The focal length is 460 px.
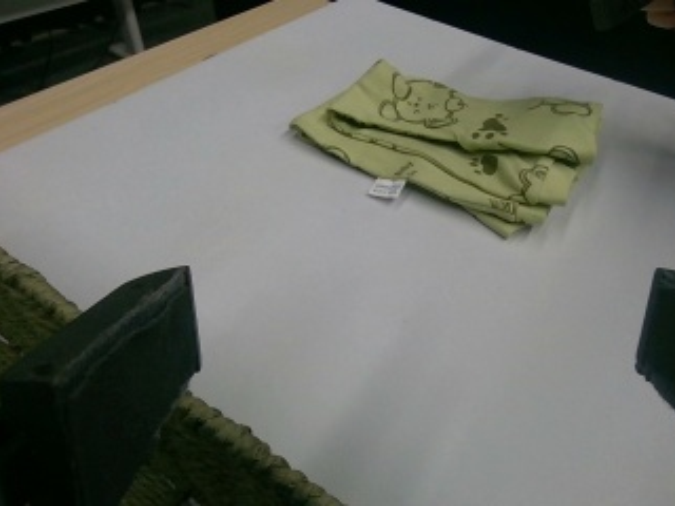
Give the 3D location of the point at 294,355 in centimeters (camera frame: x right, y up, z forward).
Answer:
(-2.4, -5.9, 26.5)

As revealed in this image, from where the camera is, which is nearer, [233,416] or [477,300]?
[233,416]

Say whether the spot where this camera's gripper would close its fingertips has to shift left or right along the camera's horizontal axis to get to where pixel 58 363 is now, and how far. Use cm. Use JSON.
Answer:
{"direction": "left", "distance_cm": 5.3}

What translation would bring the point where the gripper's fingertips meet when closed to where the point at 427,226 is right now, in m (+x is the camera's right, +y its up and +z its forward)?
(0.048, 0.027, 0.228)

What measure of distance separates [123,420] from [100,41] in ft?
7.37

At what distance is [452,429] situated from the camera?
0.24 metres

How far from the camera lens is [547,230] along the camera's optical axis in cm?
34.4

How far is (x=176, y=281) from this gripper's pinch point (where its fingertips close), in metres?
0.06

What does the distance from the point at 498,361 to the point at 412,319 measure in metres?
0.06

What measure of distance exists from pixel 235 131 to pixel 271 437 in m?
0.27

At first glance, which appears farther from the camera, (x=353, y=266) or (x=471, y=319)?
(x=353, y=266)

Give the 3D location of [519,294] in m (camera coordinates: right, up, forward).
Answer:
(0.124, -0.028, 0.301)

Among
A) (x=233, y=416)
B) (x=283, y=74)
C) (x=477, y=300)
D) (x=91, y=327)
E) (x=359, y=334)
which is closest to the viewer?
(x=91, y=327)

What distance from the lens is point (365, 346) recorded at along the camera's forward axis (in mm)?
270

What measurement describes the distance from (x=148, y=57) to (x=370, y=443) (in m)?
0.49

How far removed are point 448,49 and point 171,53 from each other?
12.80 inches

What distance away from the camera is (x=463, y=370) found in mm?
262

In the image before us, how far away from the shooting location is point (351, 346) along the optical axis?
0.885ft

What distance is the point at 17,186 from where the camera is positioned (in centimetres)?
35.0

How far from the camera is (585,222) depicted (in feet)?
1.16

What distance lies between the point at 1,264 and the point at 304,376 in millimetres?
152

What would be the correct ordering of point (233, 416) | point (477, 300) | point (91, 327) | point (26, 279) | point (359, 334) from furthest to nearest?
1. point (477, 300)
2. point (359, 334)
3. point (233, 416)
4. point (26, 279)
5. point (91, 327)

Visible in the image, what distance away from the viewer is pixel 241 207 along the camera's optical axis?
13.58 inches

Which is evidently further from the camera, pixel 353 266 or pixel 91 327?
pixel 353 266

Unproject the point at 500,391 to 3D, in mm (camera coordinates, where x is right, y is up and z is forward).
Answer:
(93, -79, 253)

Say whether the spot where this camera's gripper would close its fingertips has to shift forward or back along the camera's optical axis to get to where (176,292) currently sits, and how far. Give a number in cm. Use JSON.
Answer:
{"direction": "back", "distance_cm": 3.0}

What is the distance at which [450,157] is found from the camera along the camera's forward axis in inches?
14.81
